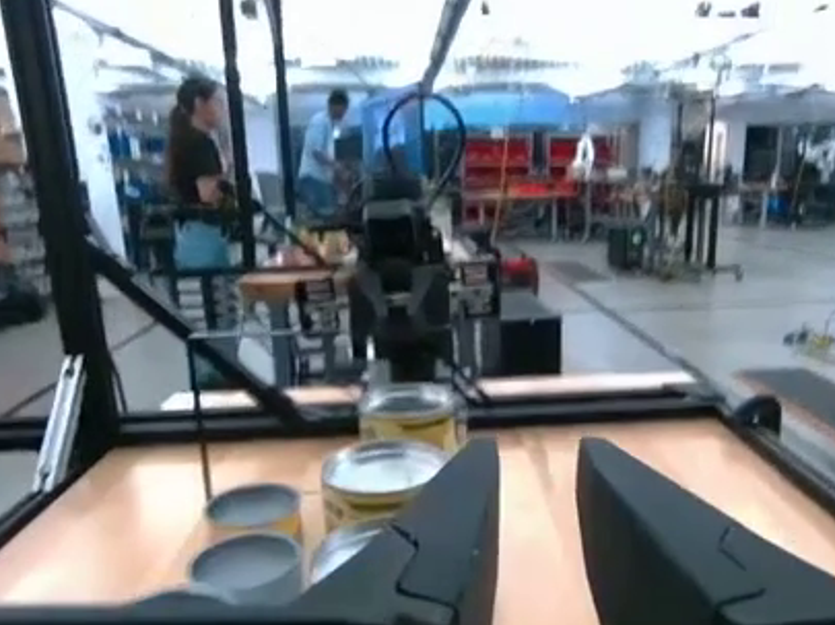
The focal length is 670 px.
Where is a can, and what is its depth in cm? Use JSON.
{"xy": [407, 409], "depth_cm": 45.0}
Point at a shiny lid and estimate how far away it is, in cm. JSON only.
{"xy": [384, 467], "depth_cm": 36.1}
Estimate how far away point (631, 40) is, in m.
4.277
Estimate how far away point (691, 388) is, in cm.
87.2
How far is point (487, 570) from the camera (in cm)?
8.0
